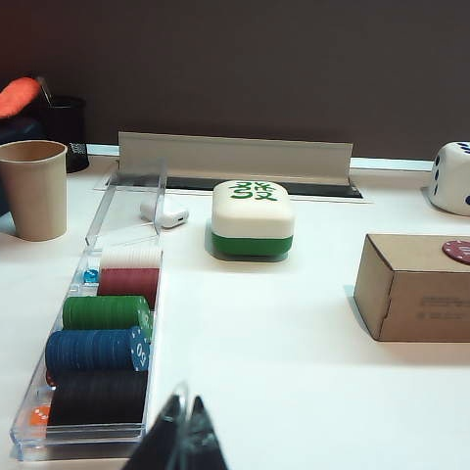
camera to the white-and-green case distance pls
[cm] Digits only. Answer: 45
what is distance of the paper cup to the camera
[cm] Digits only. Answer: 46
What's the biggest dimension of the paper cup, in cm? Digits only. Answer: 11
